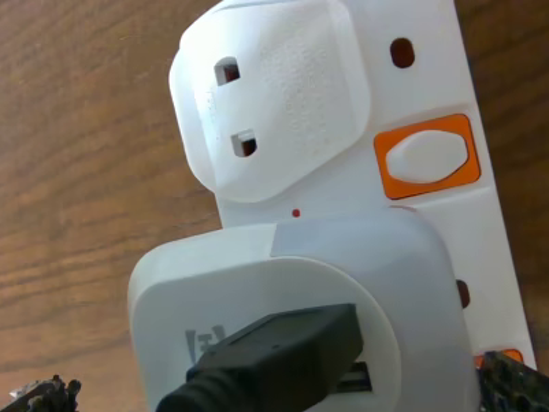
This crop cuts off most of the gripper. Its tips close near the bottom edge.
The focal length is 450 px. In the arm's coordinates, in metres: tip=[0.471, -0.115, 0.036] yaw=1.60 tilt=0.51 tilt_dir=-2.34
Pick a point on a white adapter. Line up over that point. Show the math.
White adapter: pixel (227, 275)
Spot straight below the gripper: (315, 342)
Error right in the picture ≈ -0.002 m
Error up in the picture ≈ 0.029 m
Picture right, in the arm's axes = (cos(yaw), sin(yaw)) = (cos(1.60), sin(1.60)) = (-0.029, 1.000)
Picture up, in the arm's axes = (-sin(yaw), cos(yaw)) = (-1.000, -0.029)
Move = error right × picture right + error up × picture up = -0.002 × (-0.029, 1.000) + 0.029 × (-1.000, -0.029) = (-0.029, -0.003) m
Target = tip + move = (0.471, -0.115) + (-0.029, -0.003) = (0.442, -0.118) m
Distance to move = √((-0.029)² + (-0.003)²) = 0.029 m
Lined up before moving (within 0.02 m)? 0.029 ≥ 0.02, so no
